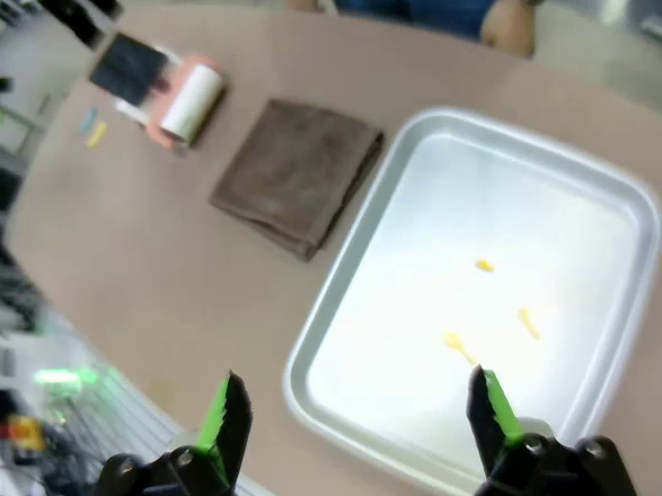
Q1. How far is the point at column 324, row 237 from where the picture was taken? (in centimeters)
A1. 45.0cm

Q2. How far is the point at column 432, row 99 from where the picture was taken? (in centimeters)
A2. 45.0cm

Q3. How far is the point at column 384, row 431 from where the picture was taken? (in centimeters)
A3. 38.3cm

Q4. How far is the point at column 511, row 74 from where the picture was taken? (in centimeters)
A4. 41.3cm

